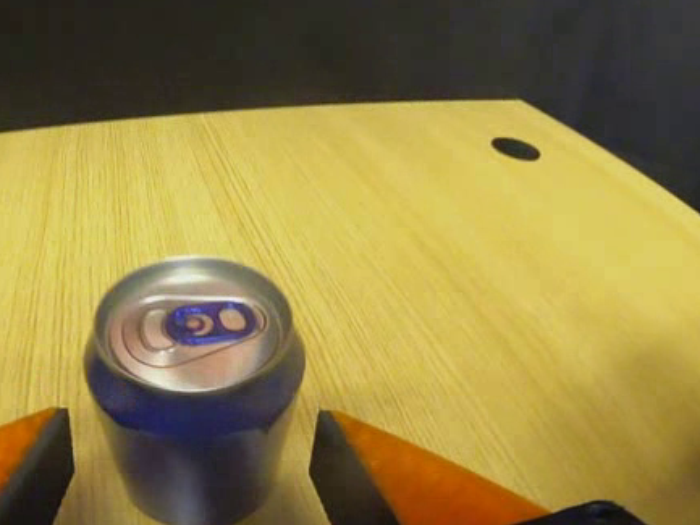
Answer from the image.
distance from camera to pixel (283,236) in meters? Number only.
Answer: 0.369
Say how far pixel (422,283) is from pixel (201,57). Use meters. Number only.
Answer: 0.334
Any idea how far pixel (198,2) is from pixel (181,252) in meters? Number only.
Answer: 0.281
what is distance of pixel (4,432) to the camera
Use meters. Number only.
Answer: 0.112
